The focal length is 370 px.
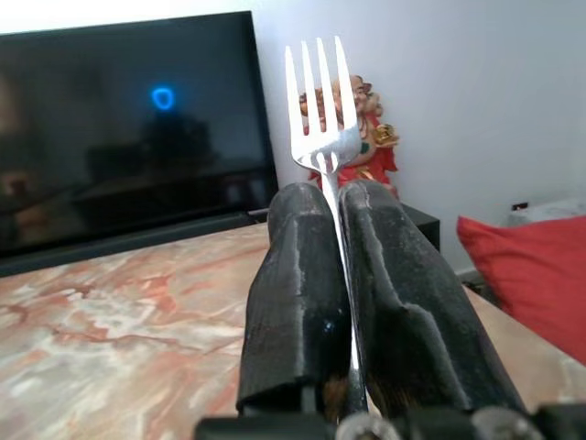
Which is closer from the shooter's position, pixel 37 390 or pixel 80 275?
pixel 37 390

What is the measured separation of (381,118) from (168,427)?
4.294 ft

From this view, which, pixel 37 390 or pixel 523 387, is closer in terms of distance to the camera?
pixel 523 387

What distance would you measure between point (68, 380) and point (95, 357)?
38mm

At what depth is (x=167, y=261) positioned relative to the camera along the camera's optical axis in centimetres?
68.1

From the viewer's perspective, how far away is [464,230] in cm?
82.5

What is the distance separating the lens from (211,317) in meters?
0.466

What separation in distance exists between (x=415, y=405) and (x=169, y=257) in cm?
69.3

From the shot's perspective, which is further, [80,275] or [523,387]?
[80,275]

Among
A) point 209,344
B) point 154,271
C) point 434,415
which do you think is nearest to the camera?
point 434,415

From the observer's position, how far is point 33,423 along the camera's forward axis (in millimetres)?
334

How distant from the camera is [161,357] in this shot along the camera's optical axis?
399 mm

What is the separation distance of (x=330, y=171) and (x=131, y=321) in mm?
460

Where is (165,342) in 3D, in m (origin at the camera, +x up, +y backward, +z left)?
(-0.145, -0.427, 0.150)

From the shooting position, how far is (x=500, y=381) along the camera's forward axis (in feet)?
0.204

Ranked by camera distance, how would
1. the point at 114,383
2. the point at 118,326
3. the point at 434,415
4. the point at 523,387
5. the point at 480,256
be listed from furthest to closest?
the point at 480,256 > the point at 118,326 > the point at 114,383 > the point at 523,387 > the point at 434,415

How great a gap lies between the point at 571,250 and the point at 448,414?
34.22 inches

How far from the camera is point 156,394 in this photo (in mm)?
345

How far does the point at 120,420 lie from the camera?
0.320 metres

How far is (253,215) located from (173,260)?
1.941ft

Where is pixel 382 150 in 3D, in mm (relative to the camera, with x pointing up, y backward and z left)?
(228, -1258, -301)

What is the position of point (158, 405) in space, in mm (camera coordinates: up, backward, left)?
(-170, -332, 122)

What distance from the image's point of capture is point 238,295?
0.512 meters
